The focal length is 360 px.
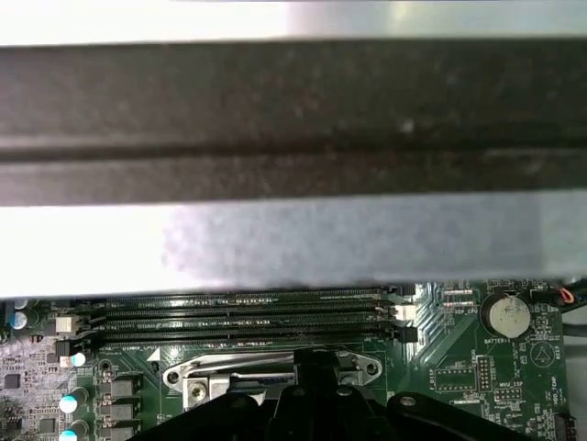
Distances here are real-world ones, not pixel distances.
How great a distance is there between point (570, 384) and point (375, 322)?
11.5 centimetres

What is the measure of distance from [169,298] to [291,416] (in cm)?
9.4

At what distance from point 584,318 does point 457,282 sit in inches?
3.22

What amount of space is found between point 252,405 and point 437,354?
10.8 centimetres

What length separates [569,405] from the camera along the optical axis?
17.5 centimetres

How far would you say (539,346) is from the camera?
0.176 m

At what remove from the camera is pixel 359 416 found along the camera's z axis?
98 millimetres

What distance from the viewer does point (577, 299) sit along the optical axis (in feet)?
0.524

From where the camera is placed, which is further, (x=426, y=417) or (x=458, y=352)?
(x=458, y=352)

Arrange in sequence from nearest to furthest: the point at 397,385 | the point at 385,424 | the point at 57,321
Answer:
the point at 385,424, the point at 57,321, the point at 397,385

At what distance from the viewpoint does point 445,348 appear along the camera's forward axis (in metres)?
0.175

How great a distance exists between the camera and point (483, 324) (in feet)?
0.574

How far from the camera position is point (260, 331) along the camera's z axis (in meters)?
0.171

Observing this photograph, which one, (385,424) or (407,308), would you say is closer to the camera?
(385,424)

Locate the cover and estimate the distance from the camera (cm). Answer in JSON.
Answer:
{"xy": [229, 367], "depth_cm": 16.8}

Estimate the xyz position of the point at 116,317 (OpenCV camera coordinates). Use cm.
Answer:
(-8.3, 4.3, 16.9)

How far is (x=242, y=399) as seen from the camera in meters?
0.106

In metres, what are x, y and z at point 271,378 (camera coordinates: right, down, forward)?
(-0.010, 0.071, 0.168)
